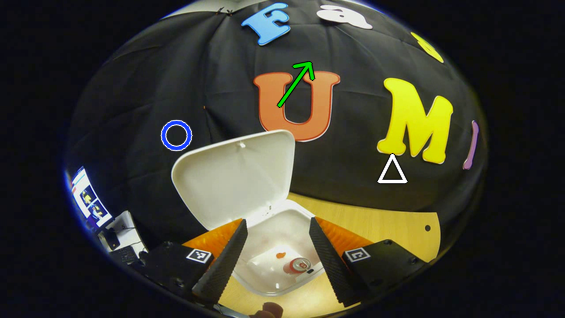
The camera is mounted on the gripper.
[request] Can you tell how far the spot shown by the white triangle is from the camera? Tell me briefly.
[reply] 0.40 metres, roughly.
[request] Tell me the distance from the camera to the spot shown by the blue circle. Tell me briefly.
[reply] About 0.50 metres.
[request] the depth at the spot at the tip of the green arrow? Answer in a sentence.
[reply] That's 0.36 metres.
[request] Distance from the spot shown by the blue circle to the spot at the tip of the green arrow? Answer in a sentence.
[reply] My estimate is 0.63 metres.
